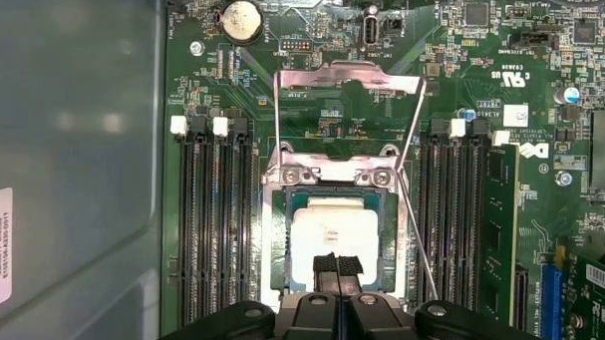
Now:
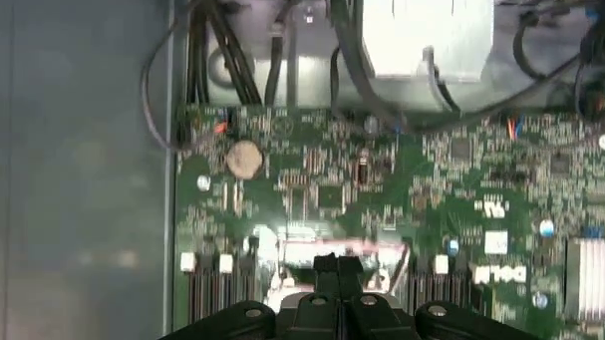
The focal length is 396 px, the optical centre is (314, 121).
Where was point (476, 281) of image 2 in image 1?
[497, 145]
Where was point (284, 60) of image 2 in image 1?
out of view
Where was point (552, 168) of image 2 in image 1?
[576, 35]
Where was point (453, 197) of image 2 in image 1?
[469, 65]
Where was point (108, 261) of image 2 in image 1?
[85, 72]
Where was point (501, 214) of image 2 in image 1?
[521, 84]
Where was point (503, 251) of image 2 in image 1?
[524, 124]
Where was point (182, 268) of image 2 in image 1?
[173, 133]
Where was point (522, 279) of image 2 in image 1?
[544, 156]
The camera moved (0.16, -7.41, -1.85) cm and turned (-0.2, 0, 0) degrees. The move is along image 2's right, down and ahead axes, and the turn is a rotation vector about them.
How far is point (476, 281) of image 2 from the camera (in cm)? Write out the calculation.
In image 1: (497, 145)
Lens distortion: small
Without the rotation = (497, 145) rotated by (0.2, 0, 0) degrees = (497, 144)
Disparity in y = 144 - 281 = -137 px
Pixels from centre = 144 - 121 = 23 px
Depth = (focal length * move down - pixels from centre * move ahead) / disparity = (396 * (-7.41) - 23 * (-1.85)) / (-137) = (-2934.36 - (-42.55)) / (-137) = -2891.81 / (-137) = 21.1 cm
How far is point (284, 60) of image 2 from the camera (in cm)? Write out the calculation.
In image 1: out of view, so can't triangulate
Estimated depth: about 24.2 cm
